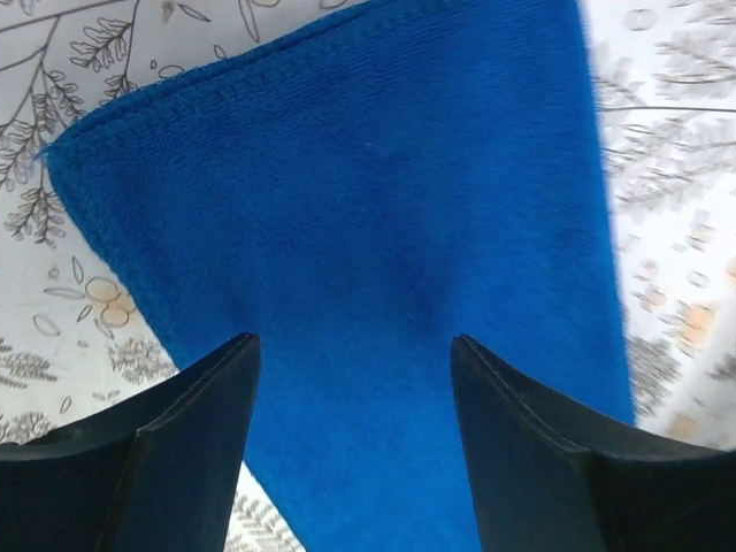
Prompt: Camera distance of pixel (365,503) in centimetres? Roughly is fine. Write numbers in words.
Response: Twenty-one centimetres

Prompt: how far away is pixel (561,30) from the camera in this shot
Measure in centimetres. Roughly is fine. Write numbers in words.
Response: Fourteen centimetres

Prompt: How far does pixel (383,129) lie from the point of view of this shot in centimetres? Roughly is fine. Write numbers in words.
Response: Fifteen centimetres

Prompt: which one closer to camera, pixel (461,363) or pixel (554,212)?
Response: Pixel (461,363)

